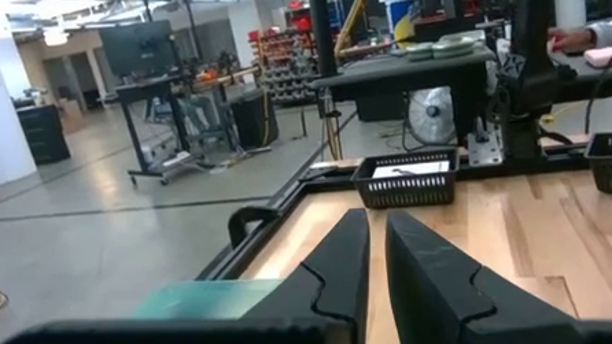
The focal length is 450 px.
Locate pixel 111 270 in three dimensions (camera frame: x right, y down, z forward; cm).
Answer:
(-112.4, 57.2, 268.7)

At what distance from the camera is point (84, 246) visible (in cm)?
311.0

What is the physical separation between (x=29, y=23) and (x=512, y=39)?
567.9 centimetres

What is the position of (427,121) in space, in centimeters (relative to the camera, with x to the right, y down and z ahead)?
(88.7, -37.1, 317.4)

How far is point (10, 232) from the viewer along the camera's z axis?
371.3cm

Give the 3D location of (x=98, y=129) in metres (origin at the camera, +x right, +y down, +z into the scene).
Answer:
(-2.602, -0.541, 5.732)

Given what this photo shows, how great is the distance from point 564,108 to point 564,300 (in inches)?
29.98

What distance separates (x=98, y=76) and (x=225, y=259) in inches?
218.82

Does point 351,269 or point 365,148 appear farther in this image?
point 365,148

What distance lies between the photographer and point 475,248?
0.492 metres

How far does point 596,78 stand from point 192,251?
229.3cm

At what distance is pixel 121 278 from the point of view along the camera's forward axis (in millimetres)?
2568

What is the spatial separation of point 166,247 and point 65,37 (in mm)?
3555

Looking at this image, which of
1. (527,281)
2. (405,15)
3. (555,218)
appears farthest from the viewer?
(405,15)

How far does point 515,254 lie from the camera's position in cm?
46.2

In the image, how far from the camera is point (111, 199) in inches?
157.58

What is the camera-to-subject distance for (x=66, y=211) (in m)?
3.925

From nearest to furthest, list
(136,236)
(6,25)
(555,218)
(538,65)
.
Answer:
(555,218) < (538,65) < (136,236) < (6,25)

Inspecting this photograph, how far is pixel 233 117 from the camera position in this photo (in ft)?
14.509

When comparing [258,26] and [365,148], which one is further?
[258,26]

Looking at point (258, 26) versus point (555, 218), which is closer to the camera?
point (555, 218)

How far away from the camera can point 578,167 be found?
0.626 m

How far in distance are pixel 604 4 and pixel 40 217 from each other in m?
5.527
